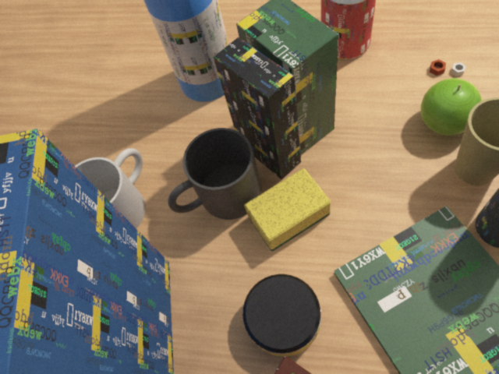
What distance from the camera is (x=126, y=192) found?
54.5 cm

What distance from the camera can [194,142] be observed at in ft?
1.766

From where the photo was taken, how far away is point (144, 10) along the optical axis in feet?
2.576

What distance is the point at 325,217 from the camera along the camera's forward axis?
56.2 cm

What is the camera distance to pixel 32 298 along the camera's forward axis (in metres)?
0.262

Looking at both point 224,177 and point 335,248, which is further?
point 224,177

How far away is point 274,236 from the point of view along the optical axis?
0.520 meters

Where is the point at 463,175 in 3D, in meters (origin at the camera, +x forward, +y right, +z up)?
(0.549, 0.262, 0.014)

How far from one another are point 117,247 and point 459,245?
1.234 ft

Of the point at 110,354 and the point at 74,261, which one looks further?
the point at 110,354

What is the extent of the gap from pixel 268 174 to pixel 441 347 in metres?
0.287

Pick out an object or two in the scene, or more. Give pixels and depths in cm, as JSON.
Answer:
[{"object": "nut", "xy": [437, 64], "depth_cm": 63.9}, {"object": "box", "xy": [300, 58], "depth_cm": 45.7}]

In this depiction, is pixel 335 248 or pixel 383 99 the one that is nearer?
pixel 335 248

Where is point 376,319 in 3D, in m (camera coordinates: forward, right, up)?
(0.490, 0.138, -0.144)

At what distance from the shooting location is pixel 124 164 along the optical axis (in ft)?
2.109

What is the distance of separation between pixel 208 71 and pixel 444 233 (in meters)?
0.368

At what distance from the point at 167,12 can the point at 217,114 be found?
0.570ft

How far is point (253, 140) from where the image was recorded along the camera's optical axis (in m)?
0.569
